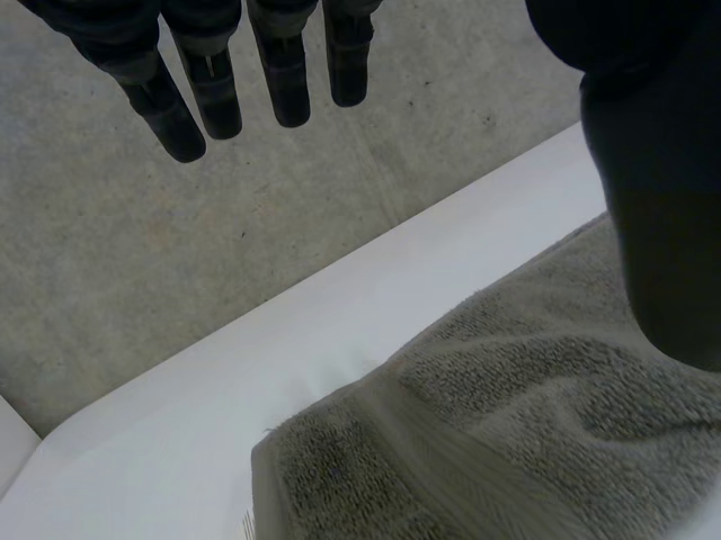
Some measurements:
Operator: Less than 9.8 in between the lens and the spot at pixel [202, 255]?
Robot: No.
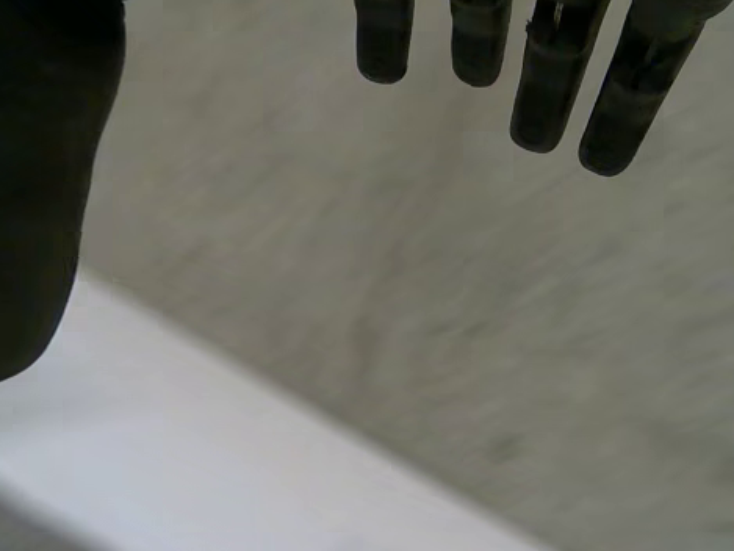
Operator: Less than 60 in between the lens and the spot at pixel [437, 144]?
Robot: Yes.
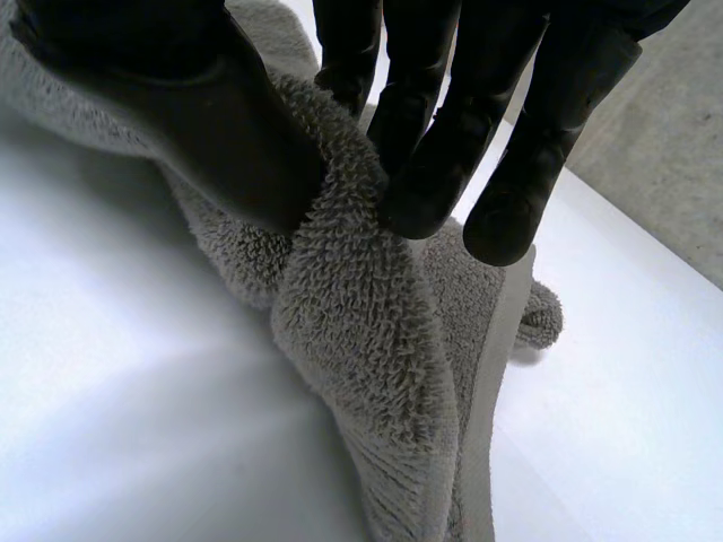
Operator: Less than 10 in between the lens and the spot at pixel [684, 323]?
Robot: No.
